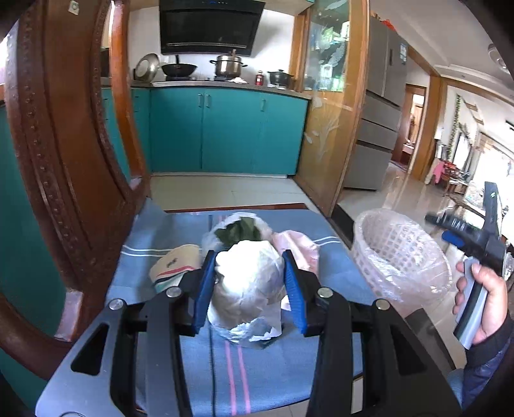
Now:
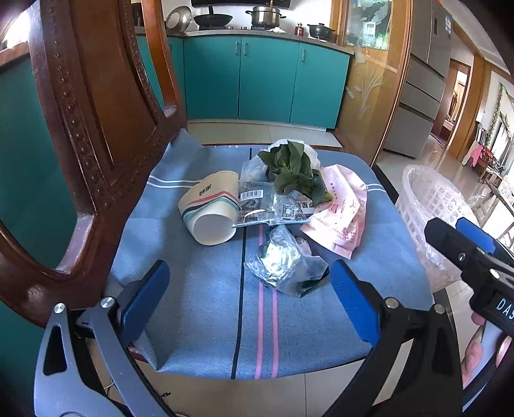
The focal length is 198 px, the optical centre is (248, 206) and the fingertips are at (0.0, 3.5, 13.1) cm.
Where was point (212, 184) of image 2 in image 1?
[177, 258]
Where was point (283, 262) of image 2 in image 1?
[242, 324]
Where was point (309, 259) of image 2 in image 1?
[264, 321]
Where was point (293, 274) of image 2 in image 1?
[252, 333]
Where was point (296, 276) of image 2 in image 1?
[255, 334]
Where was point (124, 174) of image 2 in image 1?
[101, 252]
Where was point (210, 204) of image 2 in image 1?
[176, 277]
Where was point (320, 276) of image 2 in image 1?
[277, 334]
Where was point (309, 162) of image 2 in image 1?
[260, 234]
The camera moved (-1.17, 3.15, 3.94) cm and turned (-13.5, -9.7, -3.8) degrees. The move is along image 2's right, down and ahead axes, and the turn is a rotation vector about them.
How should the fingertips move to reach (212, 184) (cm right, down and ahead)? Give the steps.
Same point in image 1: (177, 258)
Lens distortion: too large to triangulate
Depth by eye ≈ 25.0 cm
Right of the camera ≈ -4.7 cm
Down from the camera ≈ -2.9 cm
Offset = (right, down, depth) - fingertips = (-4.7, -2.9, 25.0) - (0.0, 3.5, 13.1) = (-4.7, -6.4, 11.9) cm
Would the fingertips close on that exact spot? no
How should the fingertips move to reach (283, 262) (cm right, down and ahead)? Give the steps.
Same point in image 1: (242, 324)
Lens distortion: too large to triangulate
Depth by eye ≈ 17.3 cm
Right of the camera ≈ 3.1 cm
Down from the camera ≈ 5.1 cm
Offset = (right, down, depth) - fingertips = (3.1, 5.1, 17.3) - (0.0, 3.5, 13.1) = (3.1, 1.6, 4.2) cm
Would the fingertips close on that exact spot? no
